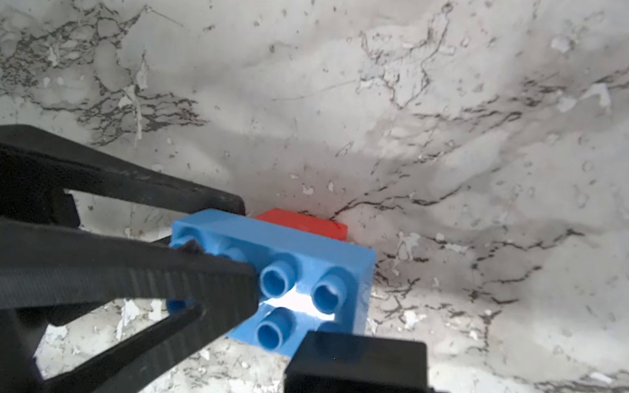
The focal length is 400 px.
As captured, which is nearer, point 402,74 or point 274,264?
point 274,264

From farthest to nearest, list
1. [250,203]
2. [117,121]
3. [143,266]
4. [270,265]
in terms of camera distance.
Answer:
[117,121]
[250,203]
[270,265]
[143,266]

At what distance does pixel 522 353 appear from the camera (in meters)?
0.132

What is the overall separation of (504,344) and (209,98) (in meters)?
0.147

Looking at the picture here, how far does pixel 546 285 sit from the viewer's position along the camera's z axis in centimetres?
12.9

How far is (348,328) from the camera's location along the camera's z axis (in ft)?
0.367

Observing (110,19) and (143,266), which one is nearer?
(143,266)

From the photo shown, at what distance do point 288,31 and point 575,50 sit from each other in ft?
0.342

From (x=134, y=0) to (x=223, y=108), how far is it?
6.6 cm

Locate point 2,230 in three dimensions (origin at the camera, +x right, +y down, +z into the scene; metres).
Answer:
(-0.063, 0.006, 0.085)

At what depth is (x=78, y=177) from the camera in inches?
4.98

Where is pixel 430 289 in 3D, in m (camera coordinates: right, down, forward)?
(0.043, 0.032, 0.143)

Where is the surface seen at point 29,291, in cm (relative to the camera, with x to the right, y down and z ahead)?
(-5.5, 1.7, 8.2)

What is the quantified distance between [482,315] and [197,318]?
9.6 cm

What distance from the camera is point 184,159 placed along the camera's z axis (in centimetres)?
17.8

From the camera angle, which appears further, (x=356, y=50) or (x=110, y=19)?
(x=110, y=19)

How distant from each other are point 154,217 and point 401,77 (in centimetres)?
12.1

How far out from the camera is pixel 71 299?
0.086m

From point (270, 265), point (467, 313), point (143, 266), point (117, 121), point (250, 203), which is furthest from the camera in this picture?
point (117, 121)

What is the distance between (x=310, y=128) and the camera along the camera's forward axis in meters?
0.157

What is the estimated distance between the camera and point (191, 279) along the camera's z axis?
0.319 feet

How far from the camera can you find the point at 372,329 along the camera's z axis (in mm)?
150

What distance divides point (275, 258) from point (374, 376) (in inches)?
1.88
